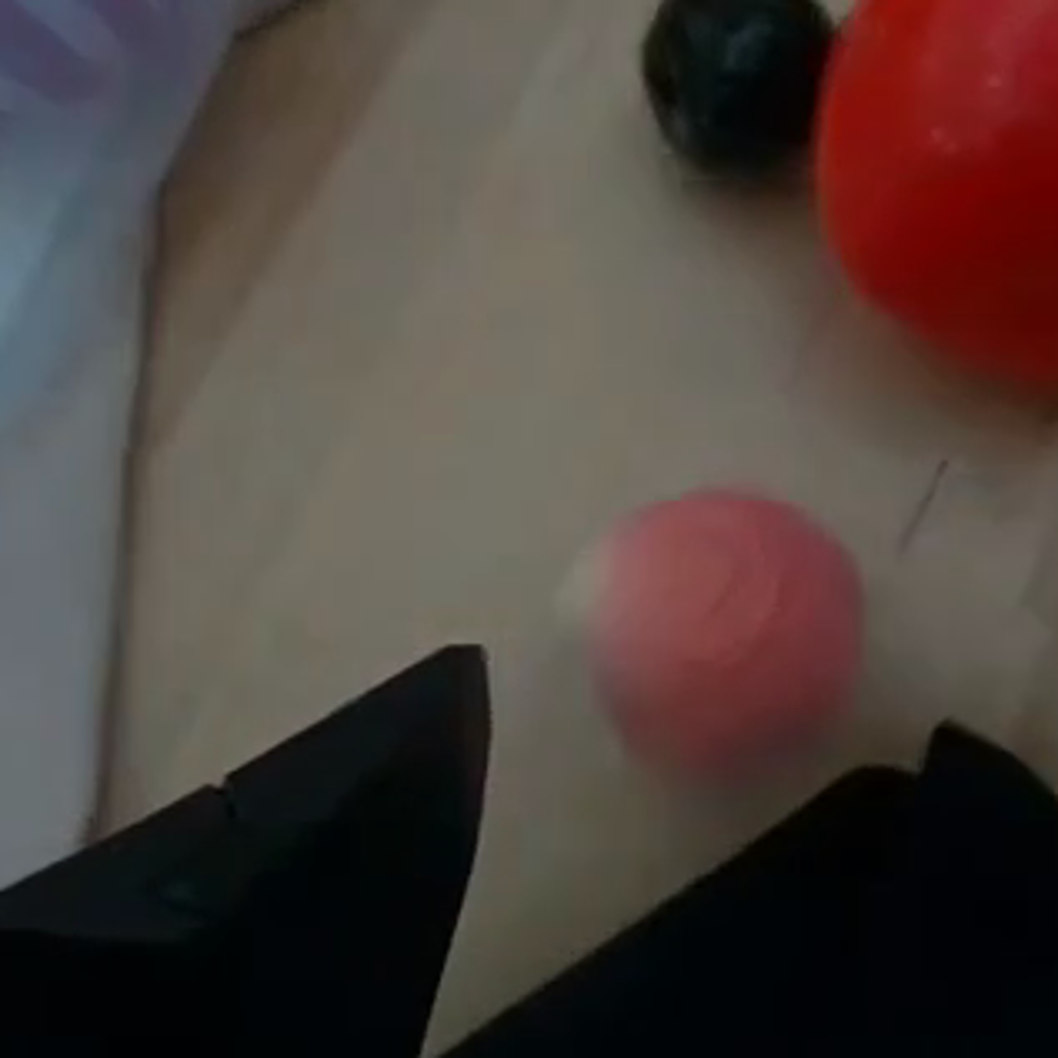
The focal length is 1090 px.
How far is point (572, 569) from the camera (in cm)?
13.8
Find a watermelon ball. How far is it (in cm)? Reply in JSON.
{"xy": [715, 592], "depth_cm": 11.3}
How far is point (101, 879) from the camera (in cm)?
6.2
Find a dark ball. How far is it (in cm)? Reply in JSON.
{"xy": [735, 41], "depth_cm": 12.9}
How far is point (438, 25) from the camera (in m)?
0.152
